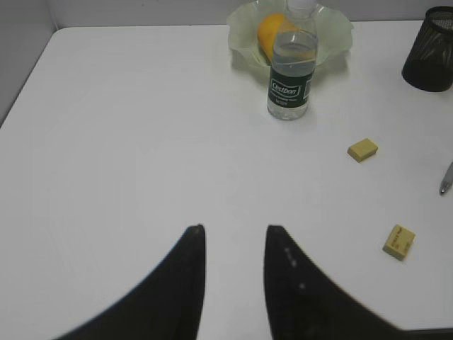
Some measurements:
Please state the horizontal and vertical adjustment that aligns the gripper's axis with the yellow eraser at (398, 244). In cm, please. right by 17.5 cm, down by 14.2 cm
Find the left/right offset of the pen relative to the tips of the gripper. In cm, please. right by 25.9 cm
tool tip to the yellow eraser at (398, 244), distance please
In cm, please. 30.7 cm
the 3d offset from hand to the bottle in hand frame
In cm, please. right by 8.0 cm, up by 5.3 cm, forward by 34.8 cm
